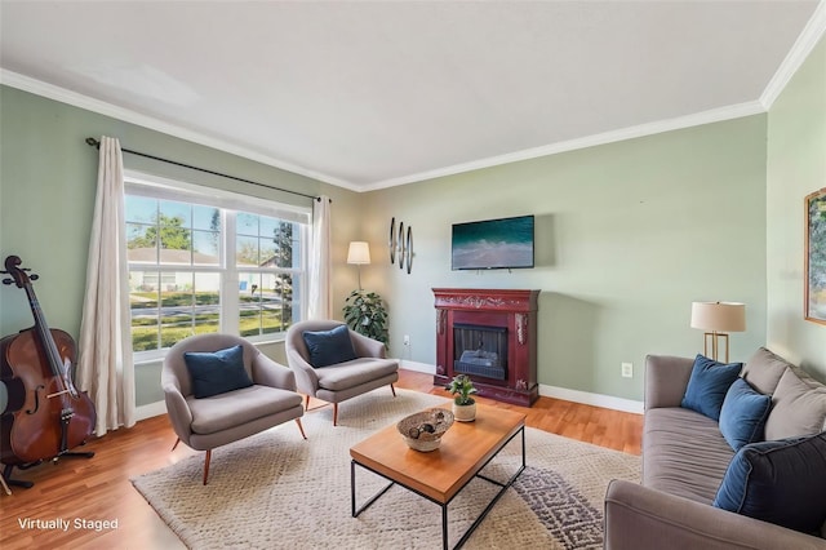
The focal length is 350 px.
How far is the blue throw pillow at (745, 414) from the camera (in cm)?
163.9
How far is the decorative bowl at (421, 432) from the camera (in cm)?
185.7
